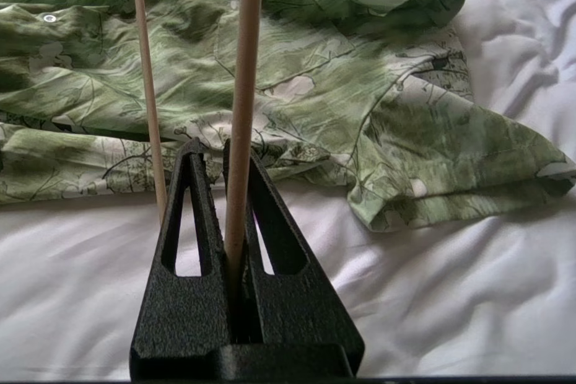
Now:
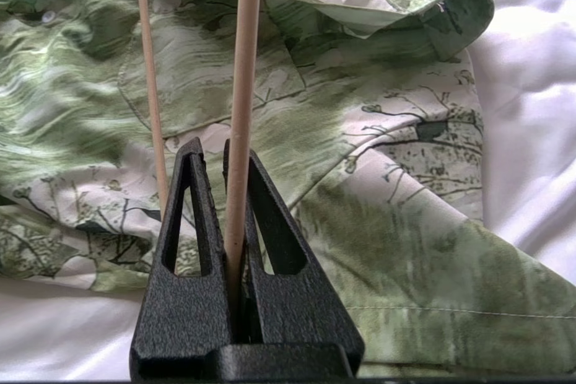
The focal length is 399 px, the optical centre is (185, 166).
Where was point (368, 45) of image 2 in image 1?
[388, 19]
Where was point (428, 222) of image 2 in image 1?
[452, 109]
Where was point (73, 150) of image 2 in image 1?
[195, 105]
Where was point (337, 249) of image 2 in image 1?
[398, 138]
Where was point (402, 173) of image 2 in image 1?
[432, 85]
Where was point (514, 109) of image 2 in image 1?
[479, 52]
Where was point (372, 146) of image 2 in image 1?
[410, 74]
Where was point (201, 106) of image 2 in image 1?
[285, 66]
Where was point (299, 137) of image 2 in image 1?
[360, 76]
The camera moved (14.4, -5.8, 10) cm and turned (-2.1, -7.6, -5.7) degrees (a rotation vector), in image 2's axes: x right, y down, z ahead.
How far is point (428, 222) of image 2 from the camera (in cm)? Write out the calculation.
In image 1: (452, 109)
Lens distortion: small
With the camera's turn undone = (452, 109) rotated by (2.1, 7.6, 5.7) degrees = (544, 120)
Shift in x = 544 − 428 = 116 px
Pixels from centre = 544 − 185 = 359 px
Depth = (focal length × move right − pixels from centre × move ahead) ÷ shift = (399 × 14.4 − 359 × 10) ÷ 116 = (5745.6 − 3590) ÷ 116 = 2155.6 ÷ 116 = 18.6 cm
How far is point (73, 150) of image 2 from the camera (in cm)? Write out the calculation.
In image 1: (195, 105)
Lens distortion: small
With the camera's turn undone = (195, 105) rotated by (2.1, 7.6, 5.7) degrees = (256, 93)
Shift in x = 256 − 73 = 183 px
Pixels from centre = 256 − 185 = 71 px
Depth = (focal length × move right − pixels from centre × move ahead) ÷ shift = (399 × 14.4 − 71 × 10) ÷ 183 = (5745.6 − 710) ÷ 183 = 5035.6 ÷ 183 = 27.5 cm
